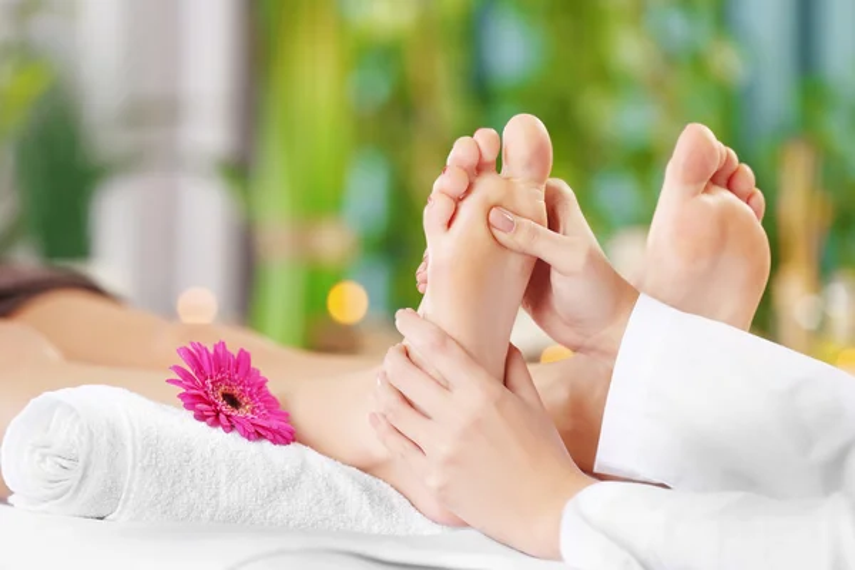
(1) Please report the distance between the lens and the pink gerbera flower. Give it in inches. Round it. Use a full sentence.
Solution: In camera coordinates, the pink gerbera flower has a depth of 40 in.
